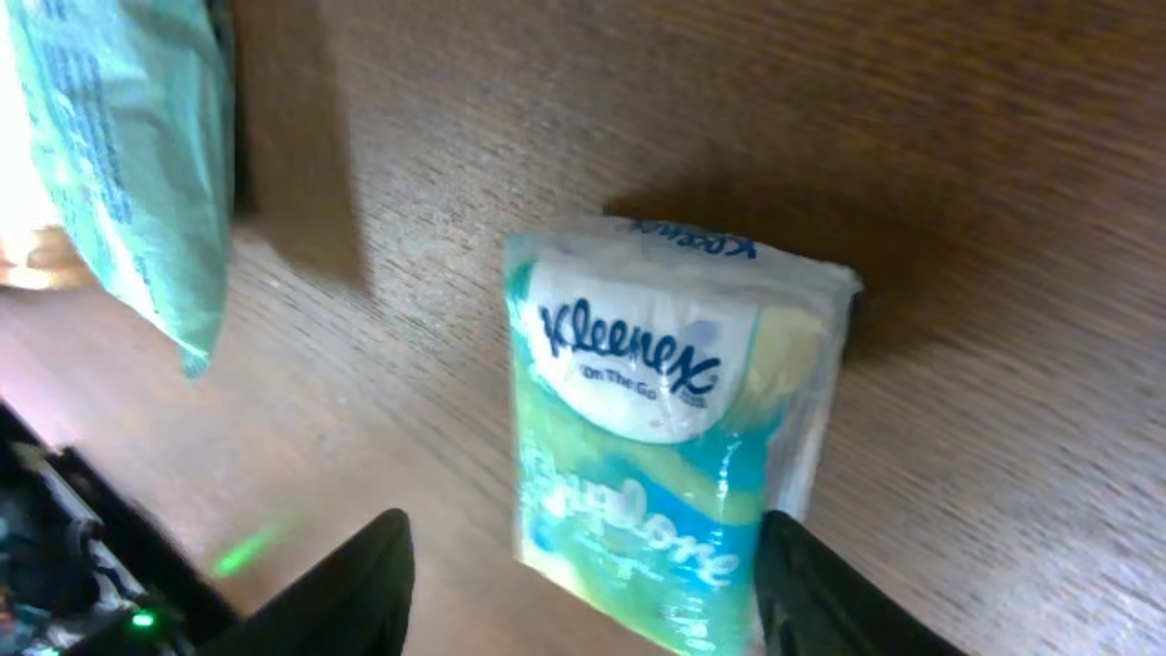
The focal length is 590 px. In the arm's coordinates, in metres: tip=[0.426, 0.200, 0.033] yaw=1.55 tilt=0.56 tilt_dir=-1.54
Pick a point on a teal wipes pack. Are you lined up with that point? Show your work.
Teal wipes pack: at (678, 325)
Where the gripper would land: (594, 521)
Error right in the picture ≈ 0.011 m
Error up in the picture ≈ 0.038 m
Picture right, in the arm's axes = (cos(yaw), sin(yaw)) = (cos(1.55), sin(1.55)) = (0.021, 1.000)
Picture up, in the arm's axes = (-sin(yaw), cos(yaw)) = (-1.000, 0.021)
Move = error right × picture right + error up × picture up = 0.011 × (0.021, 1.000) + 0.038 × (-1.000, 0.021) = (-0.038, 0.012) m
Target = tip + move = (0.426, 0.200) + (-0.038, 0.012) = (0.388, 0.212) m
Distance to move = √((-0.038)² + 0.012²) = 0.040 m
Lined up (within 0.02 m)? 0.040 ≥ 0.02, so no
